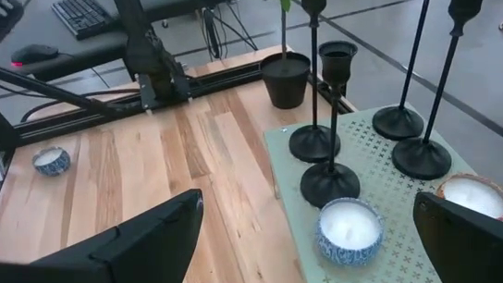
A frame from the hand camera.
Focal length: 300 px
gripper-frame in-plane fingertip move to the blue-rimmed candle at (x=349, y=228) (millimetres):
right 53, then down 110
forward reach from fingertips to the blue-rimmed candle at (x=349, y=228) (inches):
5.6
